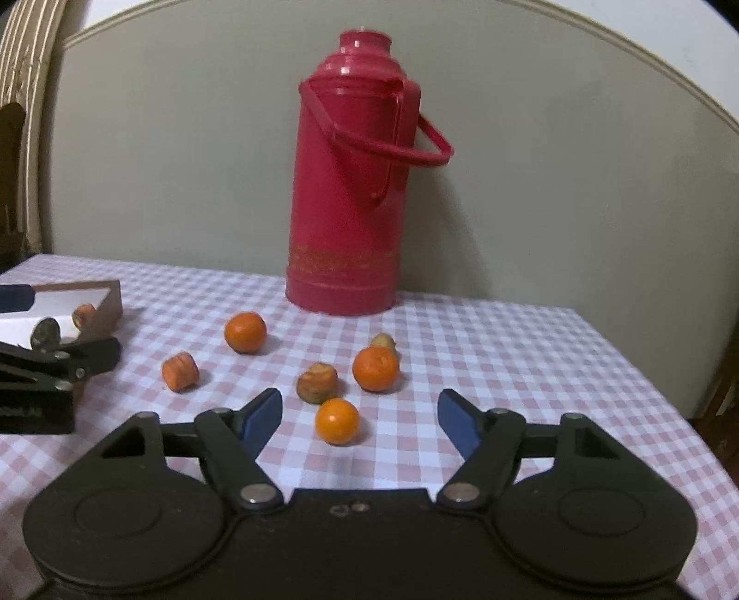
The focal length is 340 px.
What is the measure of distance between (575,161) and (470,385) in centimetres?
43.2

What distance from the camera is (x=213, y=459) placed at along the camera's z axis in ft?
0.22

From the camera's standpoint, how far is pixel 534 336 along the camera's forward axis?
16.32 inches

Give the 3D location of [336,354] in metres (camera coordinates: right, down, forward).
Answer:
(-0.026, 0.041, 0.336)

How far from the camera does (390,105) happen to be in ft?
1.09

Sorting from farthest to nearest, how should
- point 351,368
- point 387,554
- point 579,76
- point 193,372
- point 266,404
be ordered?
point 579,76, point 351,368, point 193,372, point 266,404, point 387,554

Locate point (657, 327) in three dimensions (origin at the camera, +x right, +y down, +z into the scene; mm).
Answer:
(632, 33, 538)

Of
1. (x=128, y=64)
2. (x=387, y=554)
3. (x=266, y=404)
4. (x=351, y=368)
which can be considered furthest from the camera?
(x=128, y=64)

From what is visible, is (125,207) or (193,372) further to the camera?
(125,207)

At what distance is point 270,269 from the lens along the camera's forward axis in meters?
0.57

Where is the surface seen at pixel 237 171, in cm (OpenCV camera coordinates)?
(-20.7, -23.3, 50.8)

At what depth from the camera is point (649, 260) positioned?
1.616ft

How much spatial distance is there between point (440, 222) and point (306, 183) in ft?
0.75

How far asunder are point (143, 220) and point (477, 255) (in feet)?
2.01

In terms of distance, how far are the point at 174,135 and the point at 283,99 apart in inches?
8.31

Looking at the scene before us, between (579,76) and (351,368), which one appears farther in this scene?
(579,76)

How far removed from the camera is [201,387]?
26.0 cm

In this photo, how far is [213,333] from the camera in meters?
0.34

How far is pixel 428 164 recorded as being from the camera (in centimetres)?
33.4

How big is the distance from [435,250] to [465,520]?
0.51 metres

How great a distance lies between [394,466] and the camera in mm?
209

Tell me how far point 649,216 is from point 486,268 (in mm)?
366

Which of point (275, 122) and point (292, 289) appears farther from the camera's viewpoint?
point (275, 122)
